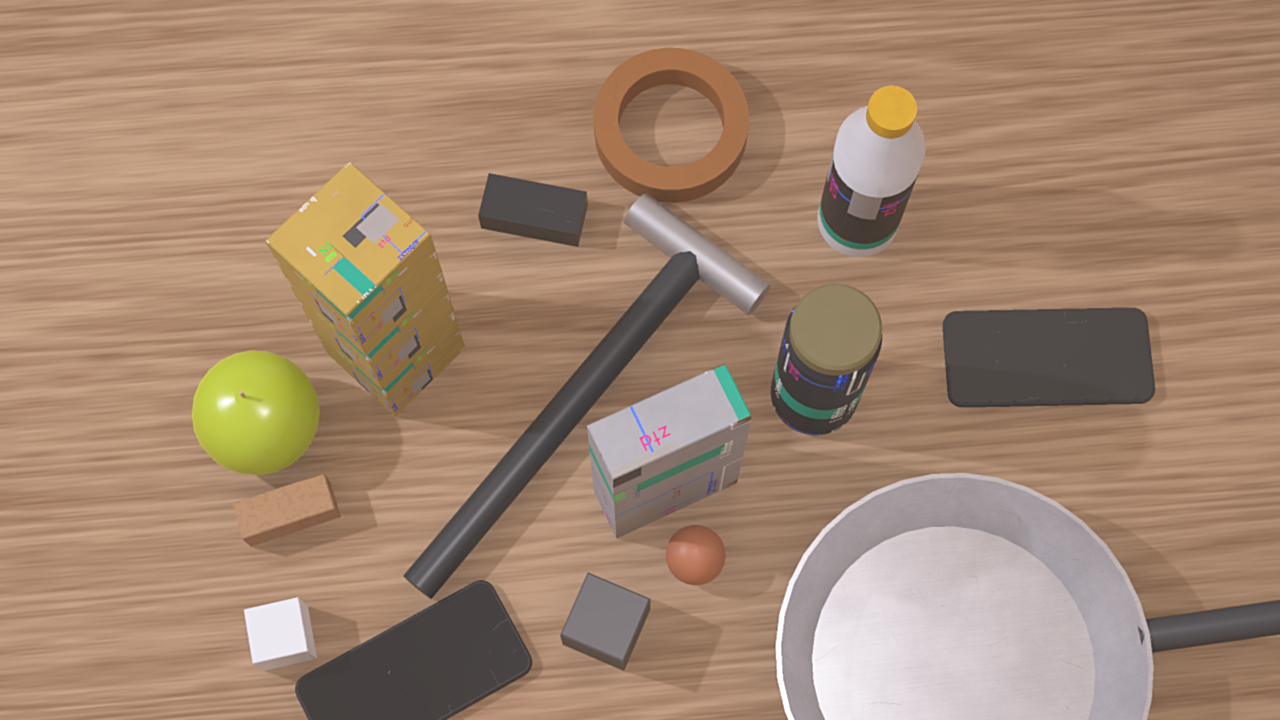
If you stretched a string from the bottle near (872, 174) straight to the spot at pixel (1079, 220), how long would it be? Straight-line distance, the bottle near (872, 174) to the spot at pixel (1079, 220): 8.5 inches.
What's the z-distance of the phone near (1048, 357) from the camera? The depth of the phone near (1048, 357) is 48.6 inches.
Between the phone near (1048, 357) and the jar near (825, 358), what's the distance? A straight line from the phone near (1048, 357) to the jar near (825, 358) would be 8.9 inches long.
I want to know how far the spot at pixel (1153, 617) is from the block near (605, 621). A straight line from the spot at pixel (1153, 617) to the block near (605, 621) would be 14.4 inches long.
i need the depth for the jar near (825, 358) Along the camera's viewing axis, the jar near (825, 358) is 42.7 inches out.
Need depth of the bottle near (872, 174) from the camera. The bottle near (872, 174) sits 44.8 inches from the camera.
The block near (605, 621) — depth? Relative to the camera, the block near (605, 621) sits at a depth of 45.0 inches.
